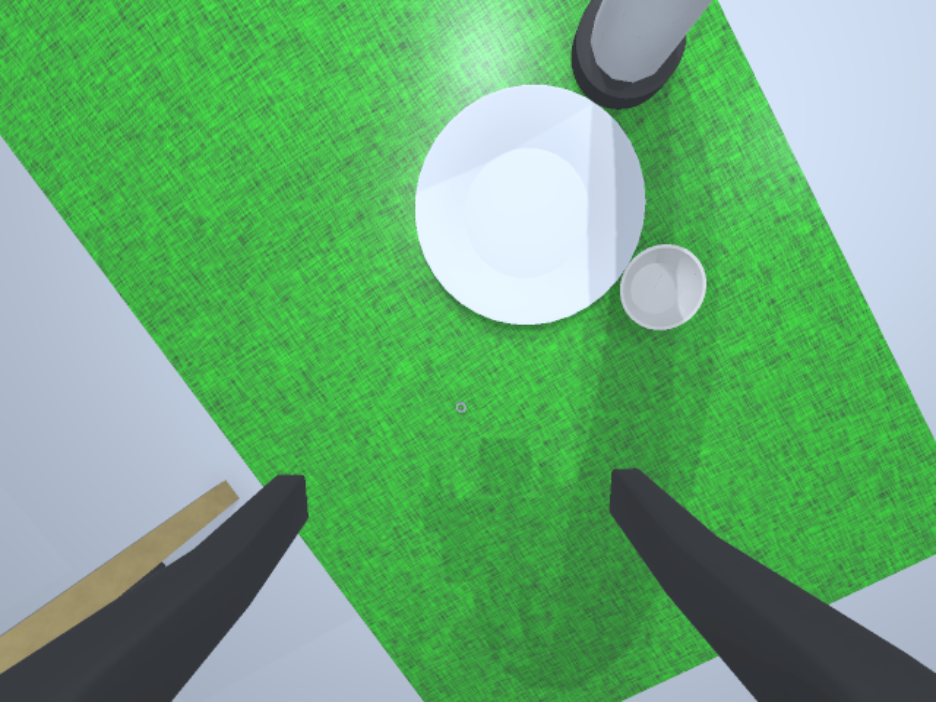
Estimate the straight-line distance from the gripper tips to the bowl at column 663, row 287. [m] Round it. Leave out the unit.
0.31

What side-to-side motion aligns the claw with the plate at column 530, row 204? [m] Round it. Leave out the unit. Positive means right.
0.07

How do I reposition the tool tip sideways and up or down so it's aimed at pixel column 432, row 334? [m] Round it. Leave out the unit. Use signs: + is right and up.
(-0.03, 0.02)

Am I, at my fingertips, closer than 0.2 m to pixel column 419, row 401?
Nope

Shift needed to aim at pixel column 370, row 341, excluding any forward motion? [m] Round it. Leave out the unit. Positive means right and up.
(-0.09, 0.01)

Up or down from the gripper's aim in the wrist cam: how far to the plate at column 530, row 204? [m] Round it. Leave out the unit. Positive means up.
0.14

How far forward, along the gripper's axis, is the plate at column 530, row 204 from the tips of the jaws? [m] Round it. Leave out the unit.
0.25

